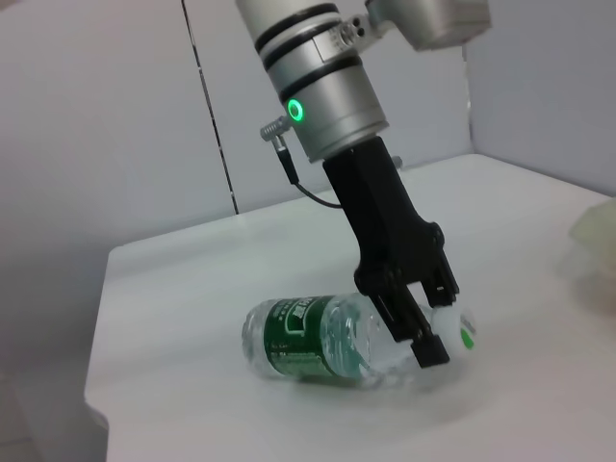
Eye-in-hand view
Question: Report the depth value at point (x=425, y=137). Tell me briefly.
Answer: The distance between the lens and point (x=425, y=137) is 94.1 cm.

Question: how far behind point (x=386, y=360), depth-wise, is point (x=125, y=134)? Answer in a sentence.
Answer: The distance from the camera to point (x=125, y=134) minus the distance to point (x=386, y=360) comes out to 41.7 cm.

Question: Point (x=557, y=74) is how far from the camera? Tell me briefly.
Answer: The range from the camera to point (x=557, y=74) is 72.7 cm.

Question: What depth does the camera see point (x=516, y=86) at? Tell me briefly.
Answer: The distance between the lens and point (x=516, y=86) is 81.2 cm.

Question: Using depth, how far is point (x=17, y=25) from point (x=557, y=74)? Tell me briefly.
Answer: The straight-line distance between point (x=17, y=25) and point (x=557, y=74) is 66.9 cm.

